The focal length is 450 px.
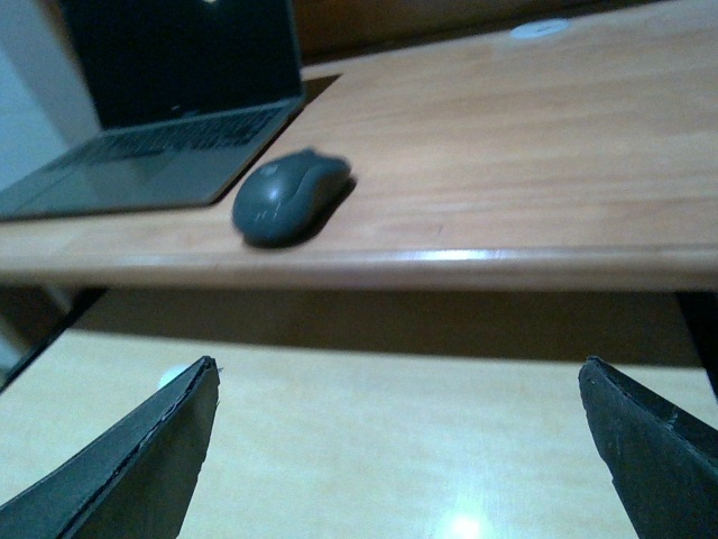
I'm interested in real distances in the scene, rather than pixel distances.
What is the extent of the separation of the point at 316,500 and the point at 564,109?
13.10 inches

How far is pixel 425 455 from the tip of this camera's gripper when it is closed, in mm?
166

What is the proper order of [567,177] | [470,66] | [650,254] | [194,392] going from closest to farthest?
[194,392] < [650,254] < [567,177] < [470,66]

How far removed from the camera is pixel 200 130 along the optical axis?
0.493 meters

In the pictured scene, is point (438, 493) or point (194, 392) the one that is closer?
point (194, 392)

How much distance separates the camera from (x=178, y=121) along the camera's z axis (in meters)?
0.554

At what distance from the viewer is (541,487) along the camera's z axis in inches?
8.54

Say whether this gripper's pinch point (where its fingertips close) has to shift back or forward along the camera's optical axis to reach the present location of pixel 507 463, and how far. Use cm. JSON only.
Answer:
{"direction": "forward", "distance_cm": 13.0}

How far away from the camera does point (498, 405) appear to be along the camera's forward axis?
10.08 inches

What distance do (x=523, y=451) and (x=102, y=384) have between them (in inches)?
12.24

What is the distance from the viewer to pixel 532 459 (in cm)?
22.9

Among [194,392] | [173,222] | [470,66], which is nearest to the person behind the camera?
[194,392]

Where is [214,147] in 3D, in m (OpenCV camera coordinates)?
(-0.140, -0.123, 0.432)

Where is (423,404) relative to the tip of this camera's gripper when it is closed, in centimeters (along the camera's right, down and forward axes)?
(3.1, 5.6, 16.8)

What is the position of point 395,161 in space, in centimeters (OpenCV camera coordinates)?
(2.8, -8.9, 34.8)

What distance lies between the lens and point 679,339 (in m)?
0.257

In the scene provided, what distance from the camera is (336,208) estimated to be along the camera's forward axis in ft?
1.027

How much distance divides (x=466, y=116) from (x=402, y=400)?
249mm

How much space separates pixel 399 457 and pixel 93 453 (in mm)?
203

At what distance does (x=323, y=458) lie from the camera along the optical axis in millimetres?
259

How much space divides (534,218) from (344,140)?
0.208 m

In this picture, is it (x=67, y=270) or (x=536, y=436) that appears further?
(x=67, y=270)

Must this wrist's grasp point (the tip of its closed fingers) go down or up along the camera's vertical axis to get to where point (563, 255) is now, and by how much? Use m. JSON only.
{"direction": "up", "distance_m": 0.033}

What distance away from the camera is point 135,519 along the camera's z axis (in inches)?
2.77

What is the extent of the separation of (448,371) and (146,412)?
22.7 cm

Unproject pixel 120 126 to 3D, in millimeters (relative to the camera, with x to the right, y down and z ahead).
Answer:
(-323, -201, 600)
